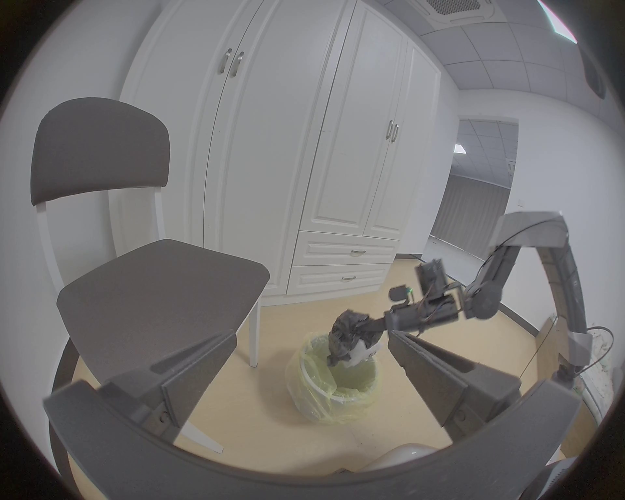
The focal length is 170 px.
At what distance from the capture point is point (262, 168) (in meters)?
0.582

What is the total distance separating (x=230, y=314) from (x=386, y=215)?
989 mm

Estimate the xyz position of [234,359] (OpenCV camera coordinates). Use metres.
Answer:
(-0.307, 0.423, 0.556)

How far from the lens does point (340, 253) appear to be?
936 millimetres

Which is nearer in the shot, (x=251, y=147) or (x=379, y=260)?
(x=251, y=147)

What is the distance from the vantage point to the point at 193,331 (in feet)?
0.632

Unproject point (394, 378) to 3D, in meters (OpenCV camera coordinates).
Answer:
(0.365, 0.569, 0.598)

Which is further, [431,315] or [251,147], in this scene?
[251,147]

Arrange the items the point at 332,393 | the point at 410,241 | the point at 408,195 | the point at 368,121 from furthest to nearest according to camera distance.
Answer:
the point at 410,241
the point at 408,195
the point at 368,121
the point at 332,393

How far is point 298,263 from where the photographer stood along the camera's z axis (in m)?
0.842

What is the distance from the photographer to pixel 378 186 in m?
0.852

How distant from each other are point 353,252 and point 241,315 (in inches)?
31.80

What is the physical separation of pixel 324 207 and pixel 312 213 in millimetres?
62

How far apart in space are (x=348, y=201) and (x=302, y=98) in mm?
500

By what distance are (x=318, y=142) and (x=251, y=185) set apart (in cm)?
32.3

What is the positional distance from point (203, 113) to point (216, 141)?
11.3 centimetres

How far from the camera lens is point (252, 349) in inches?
19.72

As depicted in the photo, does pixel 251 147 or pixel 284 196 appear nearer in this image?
pixel 251 147

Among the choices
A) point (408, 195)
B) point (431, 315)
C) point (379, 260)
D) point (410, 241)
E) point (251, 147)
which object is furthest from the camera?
point (410, 241)

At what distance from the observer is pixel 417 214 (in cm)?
203.0

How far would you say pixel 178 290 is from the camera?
0.251m

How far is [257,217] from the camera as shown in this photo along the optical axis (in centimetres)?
65.8

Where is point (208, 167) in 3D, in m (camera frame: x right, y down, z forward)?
(-0.367, -0.292, 0.499)
